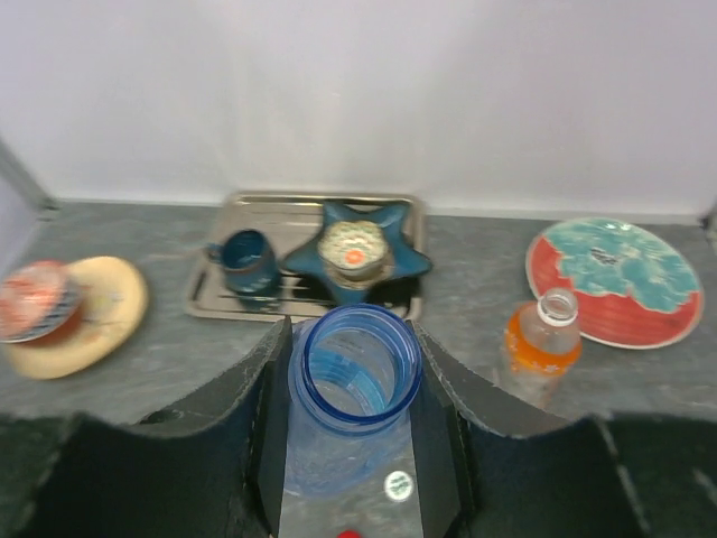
What's the camera's distance to the surface at [216, 389], in cm? A rough figure will do. Format: JSON

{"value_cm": 9}

Quick check: how far is the surface at [322, 501] from the surface at [586, 288], in cm? A rough figure will do. Format: JSON

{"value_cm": 44}

Could you figure out which of the surface at [586, 288] and the surface at [322, 501] is farther away? Format: JSON

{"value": "surface at [586, 288]"}

What is the distance between the camera and the surface at [464, 261], in cm? A rough figure will do. Format: JSON

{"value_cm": 66}

Give an estimate of the distance between the surface at [27, 406] and the surface at [216, 389]. Report lengths in cm. A rough figure will do. Format: JSON

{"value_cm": 65}

